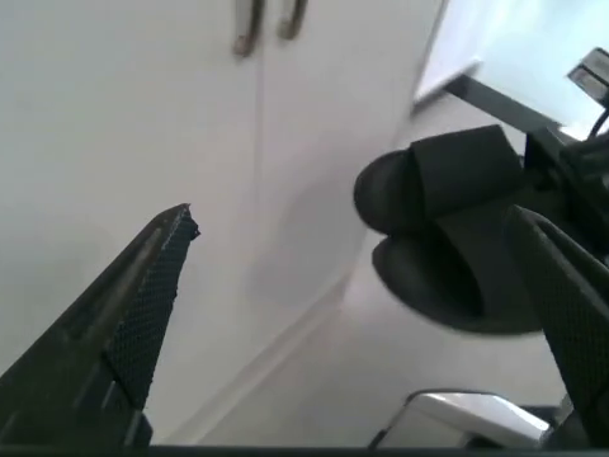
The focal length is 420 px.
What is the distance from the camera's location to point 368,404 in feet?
2.480

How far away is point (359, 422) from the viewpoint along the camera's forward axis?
0.737 m

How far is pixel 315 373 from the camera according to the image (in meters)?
0.766

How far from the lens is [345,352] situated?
0.815 meters

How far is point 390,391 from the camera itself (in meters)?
0.773
